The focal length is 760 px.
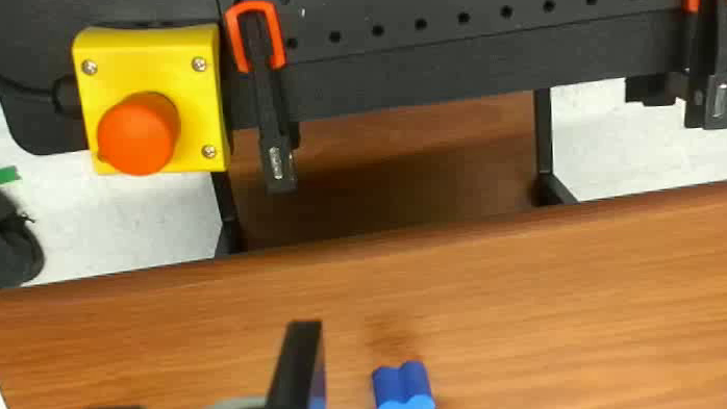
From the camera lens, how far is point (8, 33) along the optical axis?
44.9 centimetres

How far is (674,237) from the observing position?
478 millimetres

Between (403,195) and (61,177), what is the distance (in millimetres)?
714

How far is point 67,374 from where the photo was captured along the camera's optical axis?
19.11 inches

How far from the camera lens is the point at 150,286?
46.8 centimetres

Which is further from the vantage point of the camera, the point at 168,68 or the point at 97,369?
the point at 97,369

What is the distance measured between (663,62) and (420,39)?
0.507ft

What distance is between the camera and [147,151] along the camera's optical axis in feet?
1.25

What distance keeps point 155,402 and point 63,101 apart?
0.646 feet

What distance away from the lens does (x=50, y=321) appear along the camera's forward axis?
0.47m

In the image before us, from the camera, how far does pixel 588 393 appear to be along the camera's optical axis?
521 millimetres

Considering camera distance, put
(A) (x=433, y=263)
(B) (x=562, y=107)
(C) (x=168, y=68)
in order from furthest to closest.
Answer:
(B) (x=562, y=107), (A) (x=433, y=263), (C) (x=168, y=68)

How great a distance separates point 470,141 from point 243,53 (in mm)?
354

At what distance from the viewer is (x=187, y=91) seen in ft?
1.36

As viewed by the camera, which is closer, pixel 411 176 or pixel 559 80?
pixel 559 80

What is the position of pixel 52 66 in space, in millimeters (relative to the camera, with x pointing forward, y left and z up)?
(456, 178, 79)

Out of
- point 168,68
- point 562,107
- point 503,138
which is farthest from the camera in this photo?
point 562,107

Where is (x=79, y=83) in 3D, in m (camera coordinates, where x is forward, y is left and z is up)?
(0.412, 0.147, 0.062)

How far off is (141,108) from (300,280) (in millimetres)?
148

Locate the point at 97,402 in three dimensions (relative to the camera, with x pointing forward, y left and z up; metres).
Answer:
(0.494, 0.172, -0.128)

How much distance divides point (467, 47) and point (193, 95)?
16.4 centimetres

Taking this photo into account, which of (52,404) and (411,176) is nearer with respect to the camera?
(52,404)

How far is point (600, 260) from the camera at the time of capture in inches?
18.92
